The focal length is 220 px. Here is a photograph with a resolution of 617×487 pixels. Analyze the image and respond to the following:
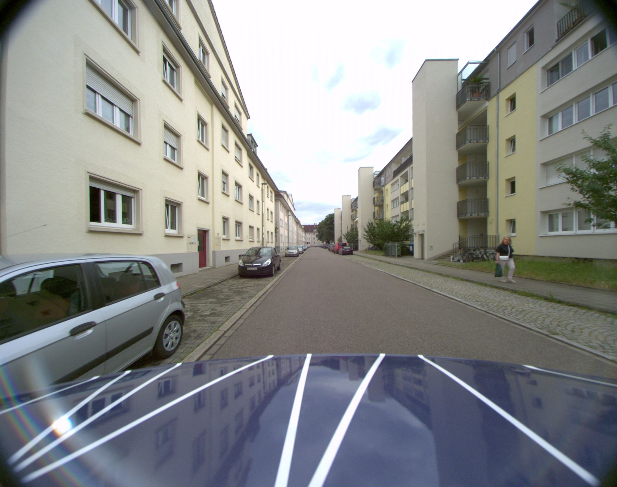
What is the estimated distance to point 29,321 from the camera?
6.20ft

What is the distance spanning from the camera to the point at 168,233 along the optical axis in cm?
911

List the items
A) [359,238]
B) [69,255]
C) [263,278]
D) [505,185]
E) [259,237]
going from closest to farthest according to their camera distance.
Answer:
[69,255]
[263,278]
[505,185]
[259,237]
[359,238]

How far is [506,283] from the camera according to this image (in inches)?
312

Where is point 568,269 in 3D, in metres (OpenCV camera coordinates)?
(11.21, 1.01, 9.41)

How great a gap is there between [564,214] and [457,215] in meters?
6.11

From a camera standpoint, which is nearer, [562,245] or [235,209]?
[562,245]

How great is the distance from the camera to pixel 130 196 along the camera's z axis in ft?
23.7

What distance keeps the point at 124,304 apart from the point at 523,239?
19210 millimetres

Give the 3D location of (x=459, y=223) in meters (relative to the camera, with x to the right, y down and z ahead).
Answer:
(12.02, -1.79, 17.45)

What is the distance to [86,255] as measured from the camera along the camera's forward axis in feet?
18.6

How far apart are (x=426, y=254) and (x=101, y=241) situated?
63.3ft

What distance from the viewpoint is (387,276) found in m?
11.2

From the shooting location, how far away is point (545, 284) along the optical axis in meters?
7.53

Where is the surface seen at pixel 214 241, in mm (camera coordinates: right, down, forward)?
(-5690, -277, 12949)

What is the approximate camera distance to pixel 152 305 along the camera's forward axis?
2.77m

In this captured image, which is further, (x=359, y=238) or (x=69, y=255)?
(x=359, y=238)

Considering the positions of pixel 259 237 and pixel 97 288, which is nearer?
pixel 97 288

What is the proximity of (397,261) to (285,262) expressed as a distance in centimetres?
994

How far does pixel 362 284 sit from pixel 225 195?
10.9 metres

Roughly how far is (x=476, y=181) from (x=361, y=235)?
25722 mm

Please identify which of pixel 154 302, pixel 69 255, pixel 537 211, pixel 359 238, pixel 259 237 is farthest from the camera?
pixel 359 238

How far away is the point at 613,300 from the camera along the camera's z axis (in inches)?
223
